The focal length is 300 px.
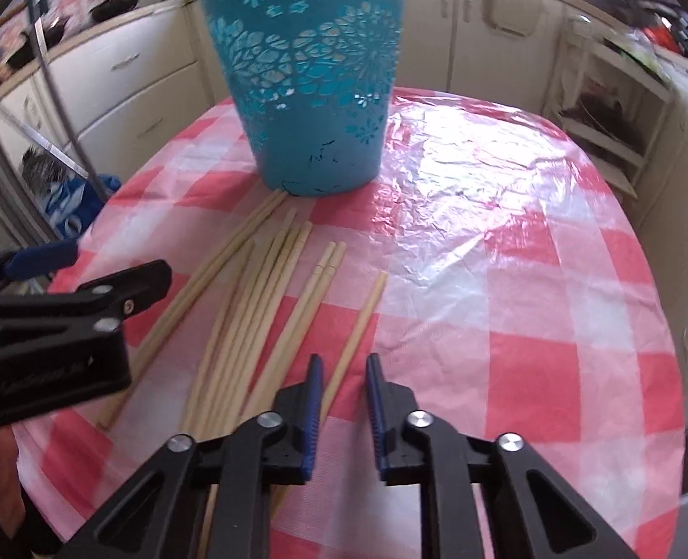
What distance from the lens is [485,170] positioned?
219 mm

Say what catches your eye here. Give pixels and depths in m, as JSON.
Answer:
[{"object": "teal cut-out flower bucket", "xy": [310, 82], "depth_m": 0.132}, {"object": "red-and-white checked tablecloth", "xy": [511, 269], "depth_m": 0.156}]

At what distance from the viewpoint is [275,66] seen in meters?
0.122

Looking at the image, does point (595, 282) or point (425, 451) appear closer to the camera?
point (425, 451)

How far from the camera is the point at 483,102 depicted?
0.298 metres

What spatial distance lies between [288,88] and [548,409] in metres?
0.210

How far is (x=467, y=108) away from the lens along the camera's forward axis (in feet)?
0.962

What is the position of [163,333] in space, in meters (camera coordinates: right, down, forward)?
(-0.100, 0.029, 0.140)

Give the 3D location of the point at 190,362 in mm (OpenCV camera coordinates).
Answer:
(-78, 41, 130)

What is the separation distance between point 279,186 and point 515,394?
0.196m

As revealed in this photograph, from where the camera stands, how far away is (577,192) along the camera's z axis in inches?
7.88

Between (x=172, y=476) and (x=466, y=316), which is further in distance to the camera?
(x=466, y=316)

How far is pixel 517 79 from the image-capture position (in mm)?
725

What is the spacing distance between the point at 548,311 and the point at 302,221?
0.529ft

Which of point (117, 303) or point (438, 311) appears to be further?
point (438, 311)

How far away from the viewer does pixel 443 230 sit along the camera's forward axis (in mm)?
178

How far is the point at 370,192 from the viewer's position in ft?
0.671
